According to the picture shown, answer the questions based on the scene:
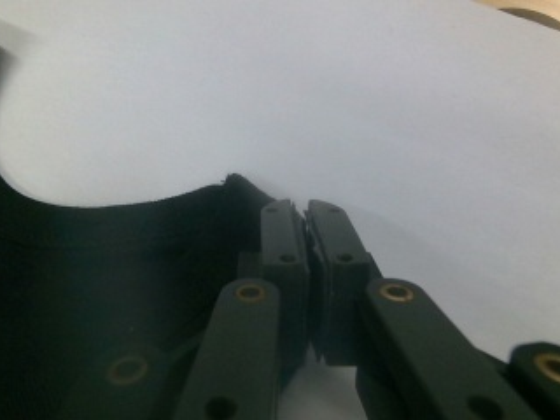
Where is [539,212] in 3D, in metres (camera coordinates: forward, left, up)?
(0.122, -0.082, -0.001)

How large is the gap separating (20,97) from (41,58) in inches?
0.98

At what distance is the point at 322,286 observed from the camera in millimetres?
76

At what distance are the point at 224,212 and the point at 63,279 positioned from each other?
43 mm

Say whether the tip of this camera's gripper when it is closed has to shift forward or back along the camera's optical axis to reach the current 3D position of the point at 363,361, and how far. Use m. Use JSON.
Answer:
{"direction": "back", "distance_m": 0.040}

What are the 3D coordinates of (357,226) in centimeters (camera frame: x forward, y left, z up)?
(12.0, -2.4, -0.5)

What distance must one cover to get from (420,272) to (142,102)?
0.117 meters

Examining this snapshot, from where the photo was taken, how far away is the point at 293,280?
0.075 meters

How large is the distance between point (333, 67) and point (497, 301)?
103 millimetres

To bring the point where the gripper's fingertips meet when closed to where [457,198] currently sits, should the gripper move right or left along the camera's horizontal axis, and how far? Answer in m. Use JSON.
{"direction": "right", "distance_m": 0.052}

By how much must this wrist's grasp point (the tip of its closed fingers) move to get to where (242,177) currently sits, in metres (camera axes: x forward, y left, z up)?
(0.009, 0.016, 0.017)

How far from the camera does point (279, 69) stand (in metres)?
0.154

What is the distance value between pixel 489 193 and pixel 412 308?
0.078 m

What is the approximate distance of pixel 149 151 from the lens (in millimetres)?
134

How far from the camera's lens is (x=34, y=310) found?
8.9cm

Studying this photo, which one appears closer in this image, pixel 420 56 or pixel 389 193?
pixel 389 193

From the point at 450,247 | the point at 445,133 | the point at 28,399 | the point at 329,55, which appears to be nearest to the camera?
the point at 28,399

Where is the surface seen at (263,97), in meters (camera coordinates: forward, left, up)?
(0.147, 0.007, 0.044)

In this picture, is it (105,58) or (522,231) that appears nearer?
(522,231)

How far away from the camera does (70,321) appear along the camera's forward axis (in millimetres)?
88

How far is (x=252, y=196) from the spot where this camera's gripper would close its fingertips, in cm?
1.7

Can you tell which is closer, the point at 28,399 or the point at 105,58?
the point at 28,399

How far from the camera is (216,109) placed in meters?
0.144

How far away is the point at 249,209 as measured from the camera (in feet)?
0.334

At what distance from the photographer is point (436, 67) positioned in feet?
0.504

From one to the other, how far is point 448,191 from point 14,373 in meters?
0.129

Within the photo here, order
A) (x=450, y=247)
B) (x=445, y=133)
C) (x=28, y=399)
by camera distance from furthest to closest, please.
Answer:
(x=445, y=133), (x=450, y=247), (x=28, y=399)
